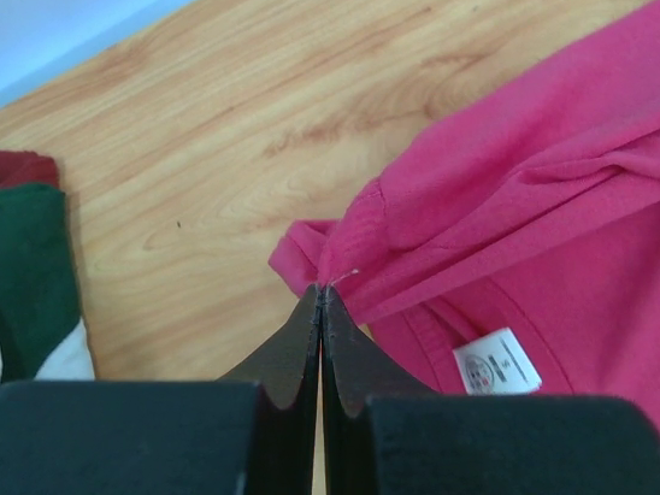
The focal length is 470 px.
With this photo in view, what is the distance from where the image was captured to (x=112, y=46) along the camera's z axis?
0.306 metres

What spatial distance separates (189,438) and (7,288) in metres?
0.236

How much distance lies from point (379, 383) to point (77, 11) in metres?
0.343

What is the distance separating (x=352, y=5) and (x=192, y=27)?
0.341 feet

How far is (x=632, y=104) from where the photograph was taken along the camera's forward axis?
7.20 inches

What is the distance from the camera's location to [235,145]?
262 mm

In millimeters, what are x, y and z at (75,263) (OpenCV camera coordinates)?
(-144, 9, 262)

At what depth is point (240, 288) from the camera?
0.775 feet

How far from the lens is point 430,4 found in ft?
0.854

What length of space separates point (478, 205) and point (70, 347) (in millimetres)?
199

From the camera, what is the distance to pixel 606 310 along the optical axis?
0.626ft

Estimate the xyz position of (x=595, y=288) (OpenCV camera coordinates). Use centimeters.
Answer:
(10.9, 1.7, 19.3)

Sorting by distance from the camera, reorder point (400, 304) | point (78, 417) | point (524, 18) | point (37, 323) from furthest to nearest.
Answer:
point (524, 18), point (37, 323), point (400, 304), point (78, 417)

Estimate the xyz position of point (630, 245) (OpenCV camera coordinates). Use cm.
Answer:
(12.4, -0.1, 19.4)

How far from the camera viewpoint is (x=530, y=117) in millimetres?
179

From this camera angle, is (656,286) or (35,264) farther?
(35,264)

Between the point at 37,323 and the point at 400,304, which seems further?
the point at 37,323

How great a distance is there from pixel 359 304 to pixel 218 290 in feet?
0.331

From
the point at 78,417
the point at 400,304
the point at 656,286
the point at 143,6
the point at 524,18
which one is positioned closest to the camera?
the point at 78,417

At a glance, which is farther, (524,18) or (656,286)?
(524,18)

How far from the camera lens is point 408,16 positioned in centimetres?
26.1

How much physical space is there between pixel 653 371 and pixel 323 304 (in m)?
0.137

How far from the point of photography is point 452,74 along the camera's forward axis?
0.803ft
